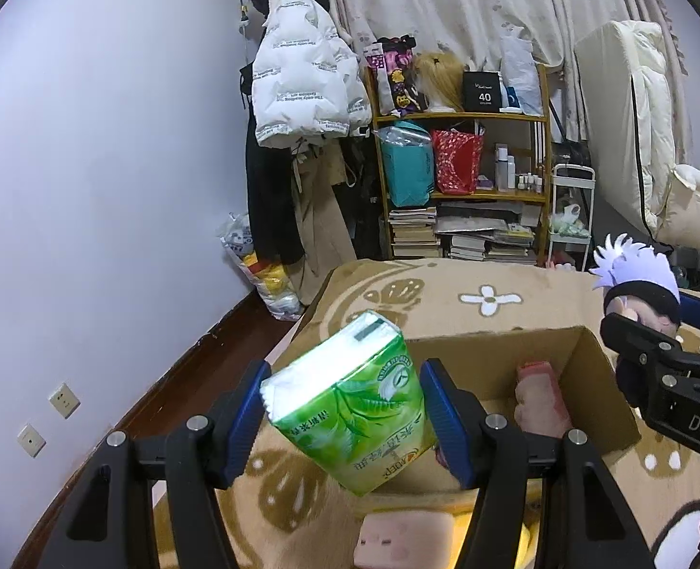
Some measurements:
Query: Give a pixel on a pink soft pack, and its distance along the optical axis in centimetres.
Result: <542, 397>, 23 cm
Query: Give a pixel on an open brown cardboard box, and its distance along the optical axis in centimetres.
Result: <590, 353>, 22 cm
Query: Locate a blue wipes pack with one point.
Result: I can't tell, because I don't see any blue wipes pack.
Query: Where in the image do you see a green plastic-wrapped tissue pack, and how far from the camera (in centimetres)?
Result: <350, 401>, 9 cm
